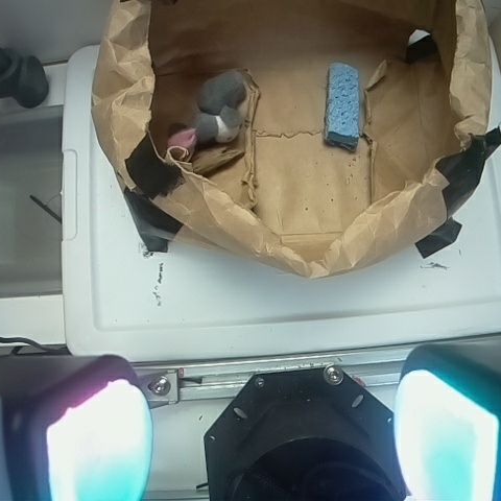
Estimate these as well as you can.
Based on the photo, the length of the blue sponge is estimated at 0.068 m.
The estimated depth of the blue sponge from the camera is 0.276 m.
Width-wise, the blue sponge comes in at 0.026 m.
